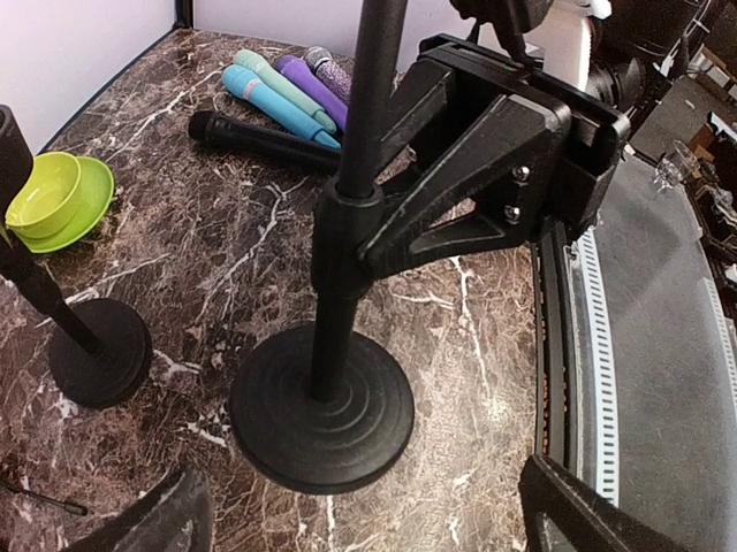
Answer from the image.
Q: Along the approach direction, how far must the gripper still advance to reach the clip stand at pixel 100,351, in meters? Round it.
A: 0.18 m
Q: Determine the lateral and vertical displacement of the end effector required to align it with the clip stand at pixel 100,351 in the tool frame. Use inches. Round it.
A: left: 9 in, down: 4 in
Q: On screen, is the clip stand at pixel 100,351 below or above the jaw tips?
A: above
